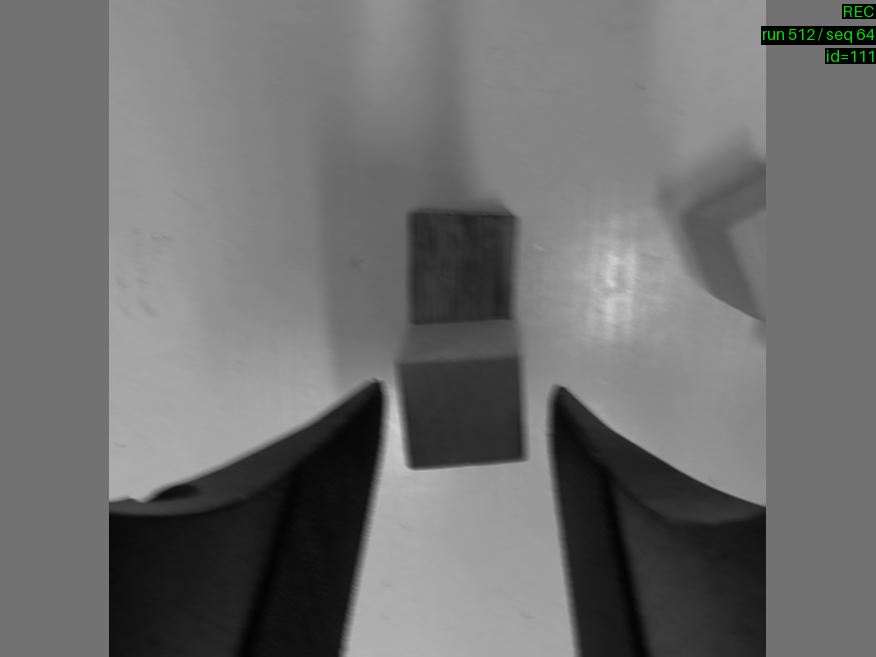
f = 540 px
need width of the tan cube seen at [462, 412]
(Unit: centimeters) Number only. 2.9
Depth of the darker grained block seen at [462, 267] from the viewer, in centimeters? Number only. 15.0
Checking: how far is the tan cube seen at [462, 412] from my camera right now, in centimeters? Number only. 13.0
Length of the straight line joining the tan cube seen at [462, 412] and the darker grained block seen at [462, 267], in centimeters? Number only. 4.2
